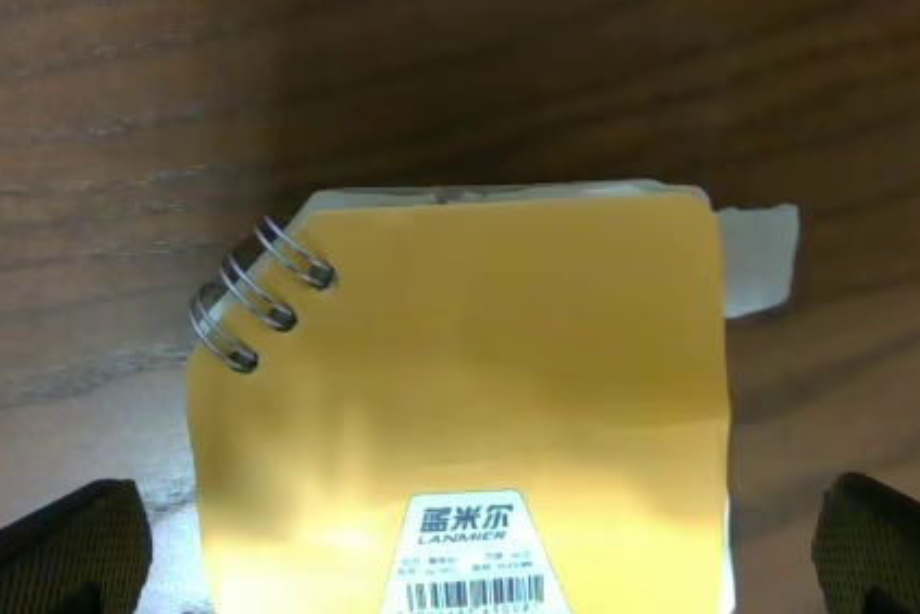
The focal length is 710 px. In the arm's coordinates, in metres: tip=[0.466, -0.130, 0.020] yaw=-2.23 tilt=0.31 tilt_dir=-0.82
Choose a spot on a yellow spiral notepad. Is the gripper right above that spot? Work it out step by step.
Yellow spiral notepad: pixel (462, 397)
Spot straight below the gripper: (473, 518)
Error right in the image ≈ -0.002 m
Error up in the image ≈ 0.017 m
Image right, in the arm's axes = (cos(yaw), sin(yaw)) = (cos(-2.23), sin(-2.23)) = (-0.612, -0.790)
Image up, in the arm's axes = (-sin(yaw), cos(yaw)) = (0.790, -0.612)
Move = error right * image right + error up * image up = -0.002 * (-0.612, -0.790) + 0.017 * (0.790, -0.612) = (0.015, -0.009) m
Goal = tip + move = (0.466, -0.130) + (0.015, -0.009) = (0.481, -0.139) m
Distance to move = sqrt(0.015^2 + (-0.009)^2) = 0.017 m
Lined up (within 0.02 m)? 0.017 < 0.02, so yes
